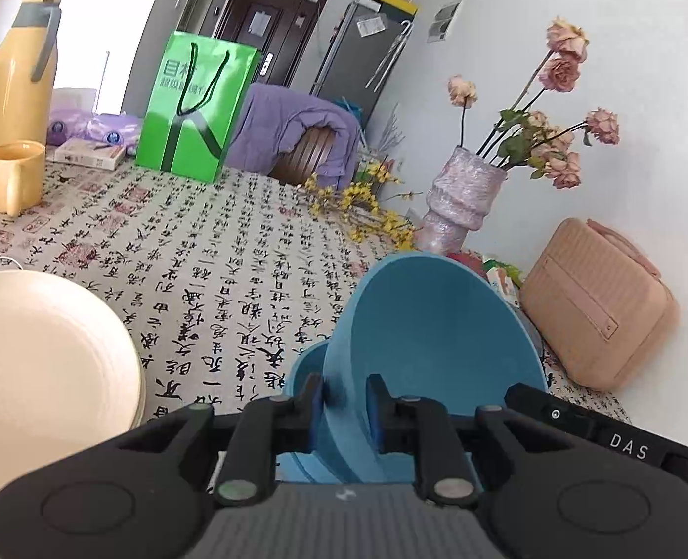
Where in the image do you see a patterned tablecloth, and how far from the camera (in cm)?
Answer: 233,269, 44.4 centimeters
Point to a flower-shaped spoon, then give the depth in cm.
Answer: There isn't a flower-shaped spoon in this view.
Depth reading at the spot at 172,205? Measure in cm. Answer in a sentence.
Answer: Seen from the camera, the spot at 172,205 lies at a depth of 52.0 centimeters.
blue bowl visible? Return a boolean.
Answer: true
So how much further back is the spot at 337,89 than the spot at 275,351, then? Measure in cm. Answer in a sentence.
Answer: Measured from the camera, the spot at 337,89 sits behind the spot at 275,351 by 250.3 centimeters.
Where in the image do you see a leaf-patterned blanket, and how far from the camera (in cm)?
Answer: There isn't a leaf-patterned blanket in this view.
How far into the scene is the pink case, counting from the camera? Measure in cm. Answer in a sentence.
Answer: The distance between the lens and the pink case is 51.4 centimeters.
